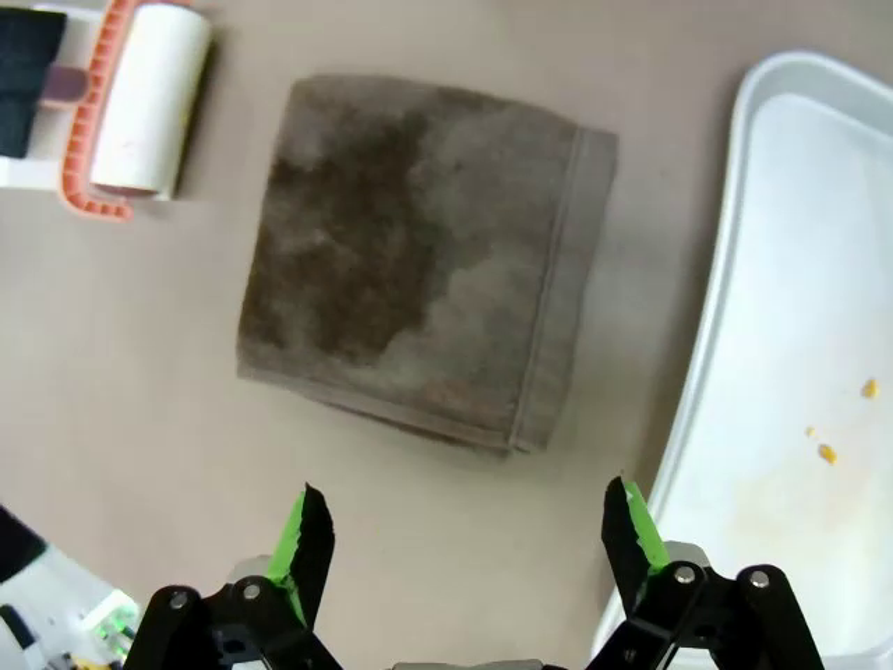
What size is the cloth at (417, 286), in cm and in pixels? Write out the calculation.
True span ≈ 16.4 cm
Endpoints: (389, 420), (459, 90)
Span in the image = sqrt((459 - 389)^2 + (420 - 90)^2) = 337 px
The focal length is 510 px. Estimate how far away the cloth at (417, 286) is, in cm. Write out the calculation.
Distance from the camera = focal length * true span / span in the image = 510 * 16.4 / 337 = 24.8 cm
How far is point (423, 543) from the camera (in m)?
0.271
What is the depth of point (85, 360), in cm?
30.6
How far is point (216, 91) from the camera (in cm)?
25.5
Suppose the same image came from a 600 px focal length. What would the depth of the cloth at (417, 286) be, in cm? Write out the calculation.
Distance from the camera = focal length * true span / span in the image = 600 * 16.4 / 337 = 29.2 cm
